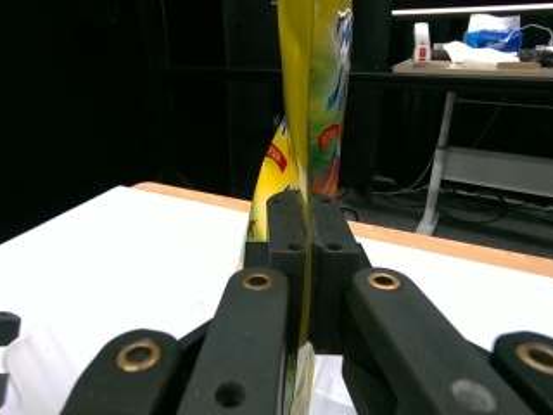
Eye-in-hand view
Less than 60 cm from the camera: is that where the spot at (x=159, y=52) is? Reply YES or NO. NO
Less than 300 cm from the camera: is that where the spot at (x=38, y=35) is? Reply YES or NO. YES
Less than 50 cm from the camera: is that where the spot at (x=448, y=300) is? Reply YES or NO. YES
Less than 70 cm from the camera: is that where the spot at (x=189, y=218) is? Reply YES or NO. YES
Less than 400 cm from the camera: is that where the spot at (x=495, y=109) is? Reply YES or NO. YES
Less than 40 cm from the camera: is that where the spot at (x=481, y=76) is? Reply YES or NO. NO
